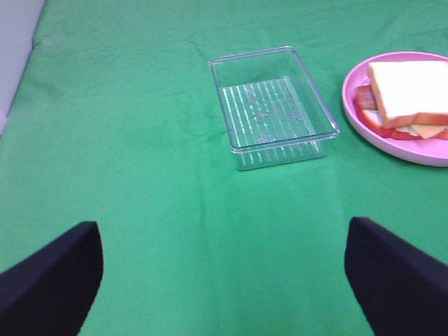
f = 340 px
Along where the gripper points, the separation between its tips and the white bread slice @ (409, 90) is 34.3 centimeters.
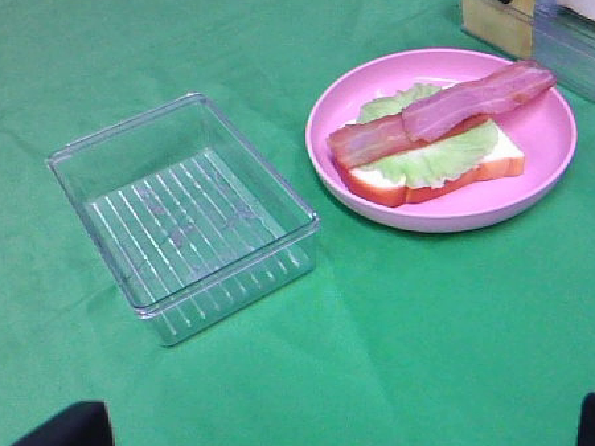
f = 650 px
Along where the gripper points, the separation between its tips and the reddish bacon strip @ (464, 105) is 43.3 centimeters.
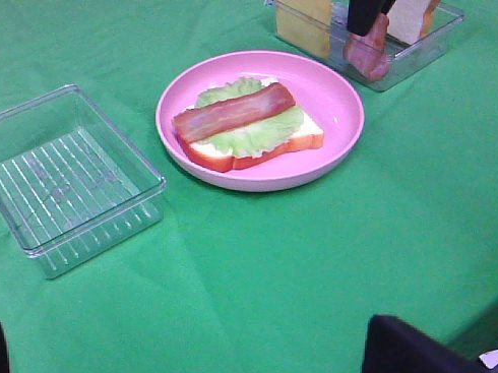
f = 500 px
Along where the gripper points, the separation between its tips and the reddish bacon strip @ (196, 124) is 41.2 centimeters.
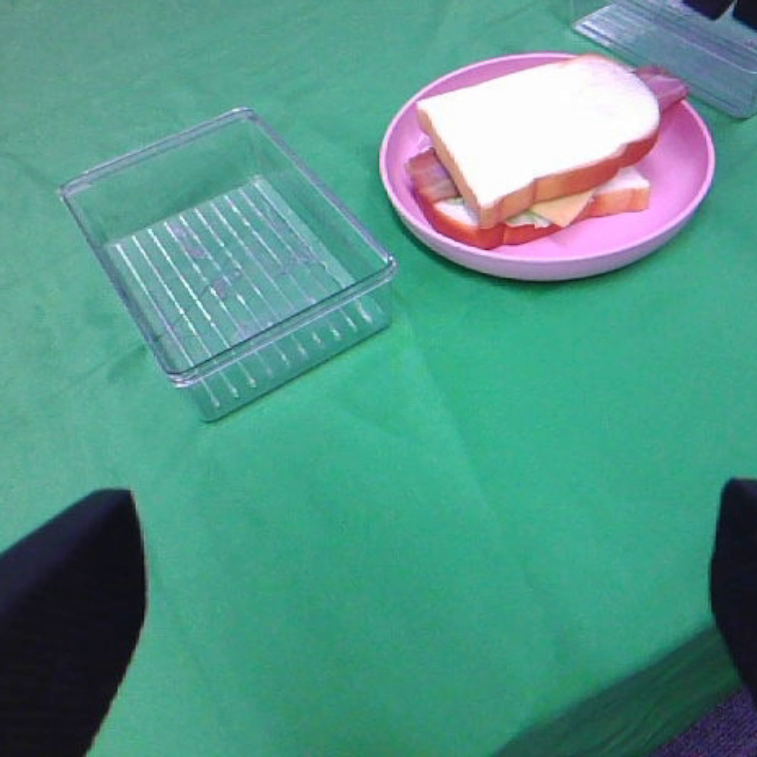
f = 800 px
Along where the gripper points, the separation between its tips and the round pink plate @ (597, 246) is 37.9 centimeters.
